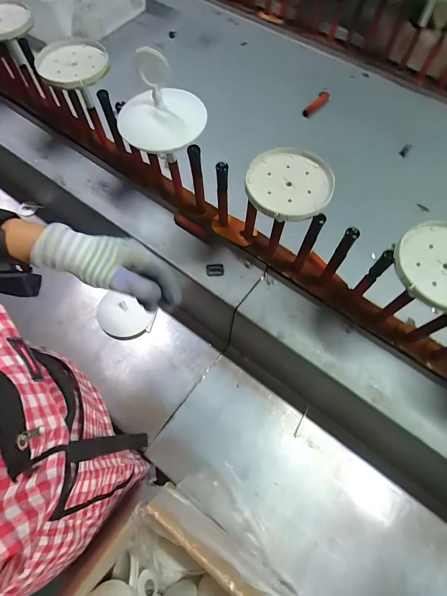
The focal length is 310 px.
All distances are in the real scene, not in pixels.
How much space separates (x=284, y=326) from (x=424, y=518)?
1.439ft

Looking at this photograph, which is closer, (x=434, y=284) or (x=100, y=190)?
(x=434, y=284)

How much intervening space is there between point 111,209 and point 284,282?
363 millimetres

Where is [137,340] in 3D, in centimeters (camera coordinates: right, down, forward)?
(-18.8, 9.3, 68.1)

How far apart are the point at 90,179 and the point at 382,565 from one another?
2.897 ft

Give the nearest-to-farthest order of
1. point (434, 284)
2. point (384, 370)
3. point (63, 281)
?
point (434, 284) < point (384, 370) < point (63, 281)

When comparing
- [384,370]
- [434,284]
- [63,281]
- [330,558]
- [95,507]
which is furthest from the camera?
[63,281]

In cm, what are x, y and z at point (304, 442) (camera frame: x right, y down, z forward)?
(15.6, 27.8, 60.4)

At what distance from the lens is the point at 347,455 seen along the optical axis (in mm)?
599

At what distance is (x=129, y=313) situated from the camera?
690mm

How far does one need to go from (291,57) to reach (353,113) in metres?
0.23

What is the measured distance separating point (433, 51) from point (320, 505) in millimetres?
999

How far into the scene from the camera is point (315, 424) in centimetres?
62.4

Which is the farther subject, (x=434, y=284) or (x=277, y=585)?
(x=277, y=585)

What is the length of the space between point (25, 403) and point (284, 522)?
19.69 inches

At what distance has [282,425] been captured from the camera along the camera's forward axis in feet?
2.02

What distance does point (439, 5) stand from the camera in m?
0.64

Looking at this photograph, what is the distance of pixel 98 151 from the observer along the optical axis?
644 millimetres

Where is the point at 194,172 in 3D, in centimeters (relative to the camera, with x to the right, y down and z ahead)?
(-4.6, -20.4, 50.8)

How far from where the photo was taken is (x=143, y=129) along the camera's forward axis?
1.369ft

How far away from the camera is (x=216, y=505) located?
518 millimetres

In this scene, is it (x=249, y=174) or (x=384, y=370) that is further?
(x=384, y=370)

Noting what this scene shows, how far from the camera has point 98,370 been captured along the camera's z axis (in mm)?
656
